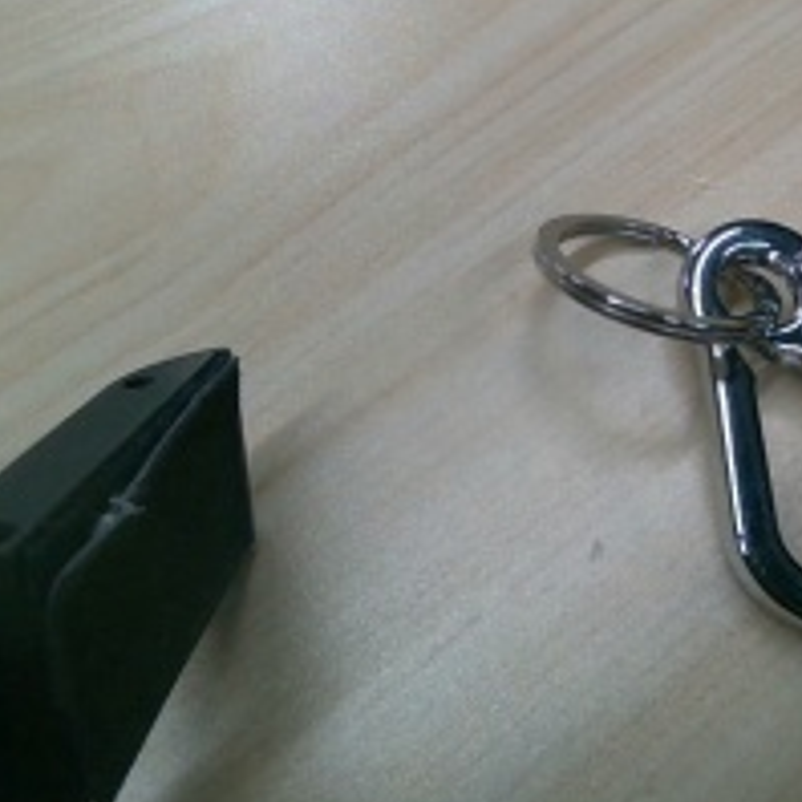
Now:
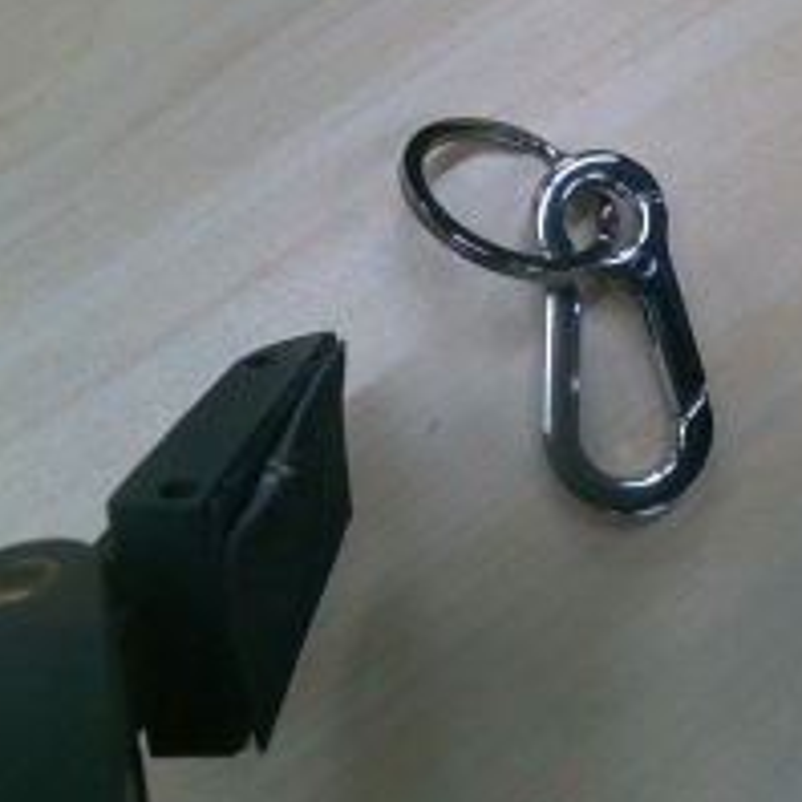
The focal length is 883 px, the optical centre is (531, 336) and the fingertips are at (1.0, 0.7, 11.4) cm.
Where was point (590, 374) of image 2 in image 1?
[777, 468]
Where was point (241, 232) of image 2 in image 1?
[360, 354]
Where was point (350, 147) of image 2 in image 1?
[472, 261]
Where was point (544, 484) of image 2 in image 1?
[743, 606]
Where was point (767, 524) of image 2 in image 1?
out of view
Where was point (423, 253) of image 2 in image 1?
[562, 358]
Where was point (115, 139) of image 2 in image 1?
[230, 276]
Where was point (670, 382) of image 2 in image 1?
out of view
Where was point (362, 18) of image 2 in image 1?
[473, 144]
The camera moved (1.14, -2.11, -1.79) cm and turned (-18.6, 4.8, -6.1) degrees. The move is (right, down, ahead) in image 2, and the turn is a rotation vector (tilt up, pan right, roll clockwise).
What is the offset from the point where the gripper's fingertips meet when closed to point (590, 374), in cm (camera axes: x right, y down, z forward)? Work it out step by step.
In image 1: (777, 468)
Lens distortion: small
With the camera's turn undone = (777, 468) rotated by (18.6, -4.8, 6.1) degrees = (699, 201)
Shift in y = 201 - 374 = -173 px
Pixels from centre = 201 - 336 = -135 px
Depth = (focal length * move down - pixels from centre * move ahead) / shift = (883 * (-2.11) - (-135) * (-1.79)) / (-173) = (-1863.13 - 241.65) / (-173) = -2104.78 / (-173) = 12.2 cm
Right of the camera = (x - centre x) * depth / focal length = (590 - 531) * 12.2 / 883 = 0.8 cm
Down from the camera = (y - centre y) * depth / focal length = (374 - 336) * 12.2 / 883 = 0.5 cm
From the fingertips = (right, down, depth) - fingertips = (0.8, 0.5, 12.2) - (1.0, 0.7, 11.4) = (-0.2, -0.2, 0.8) cm
Between the fingers? maybe
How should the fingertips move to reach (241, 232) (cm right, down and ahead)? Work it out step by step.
In image 1: (360, 354)
Lens distortion: small
With the camera's turn undone = (360, 354) rotated by (18.6, -4.8, 6.1) degrees = (285, 32)
Shift in y = 32 - 232 = -200 px
Pixels from centre = 32 - 336 = -304 px
Depth = (focal length * move down - pixels from centre * move ahead) / shift = (883 * (-2.11) - (-304) * (-1.79)) / (-200) = (-1863.13 - 544.16) / (-200) = -2407.29 / (-200) = 12.0 cm
Right of the camera = (x - centre x) * depth / focal length = (241 - 531) * 12.0 / 883 = -3.9 cm
Down from the camera = (y - centre y) * depth / focal length = (232 - 336) * 12.0 / 883 = -1.4 cm
From the fingertips = (right, down, depth) - fingertips = (-3.9, -1.4, 12.0) - (1.0, 0.7, 11.4) = (-4.9, -2.1, 0.6) cm
Between the fingers? no
